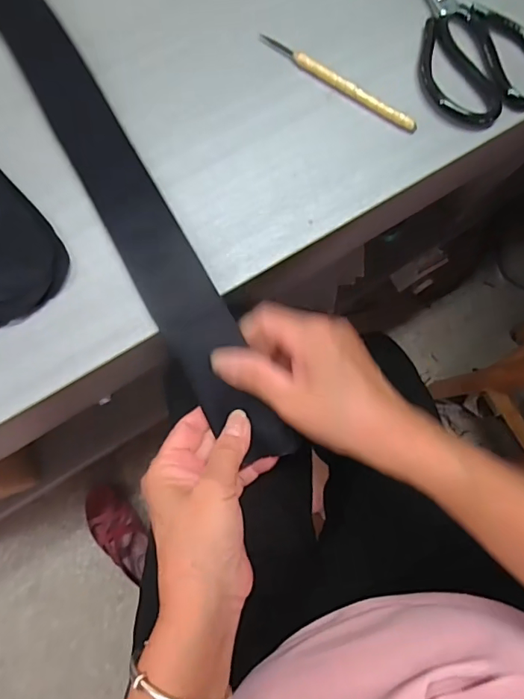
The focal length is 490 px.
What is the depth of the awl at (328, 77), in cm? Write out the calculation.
Opposite edges: (259, 36), (415, 130)
Actual span ~ 14.8 cm
Span in the image = sqrt((415 - 259)**2 + (130 - 36)**2) = 182 px
Depth = focal length * actual span / span in the image = 490 * 14.8 / 182 = 39.8 cm
